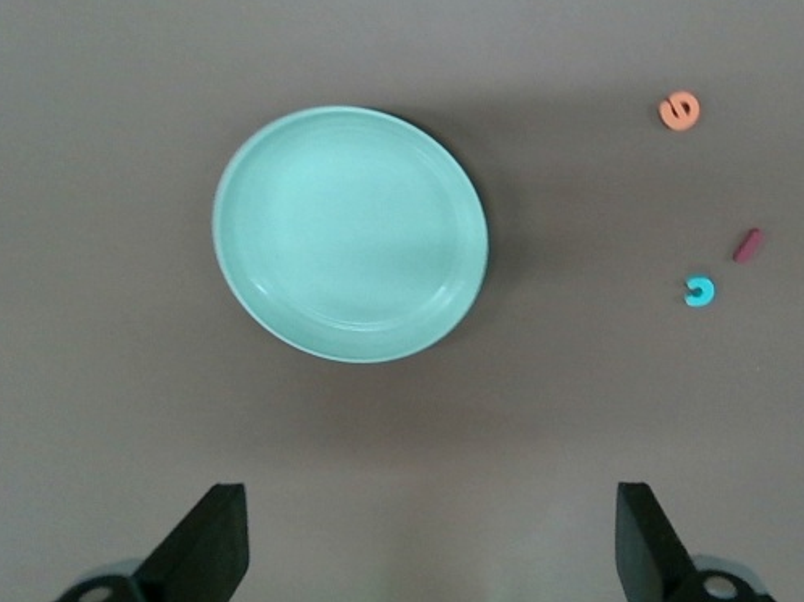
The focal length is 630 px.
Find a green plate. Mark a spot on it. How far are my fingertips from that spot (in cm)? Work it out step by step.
Where the fingertips would meet: pixel (434, 496), depth: about 16.4 cm
Green plate: pixel (351, 221), depth: about 47.0 cm
Ahead = object depth - fingertip depth = 47.0 - 16.4 = 30.6 cm
Right of the fingertips: about -8.1 cm
Down from the fingertips: about -9.1 cm
Total distance = sqrt(ahead^2 + right^2 + down^2) = sqrt(30.6^2 + (-8.1)^2 + (-9.1)^2) = 32.9 cm
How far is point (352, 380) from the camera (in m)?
0.528
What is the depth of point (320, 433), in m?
0.550
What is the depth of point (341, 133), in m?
0.440
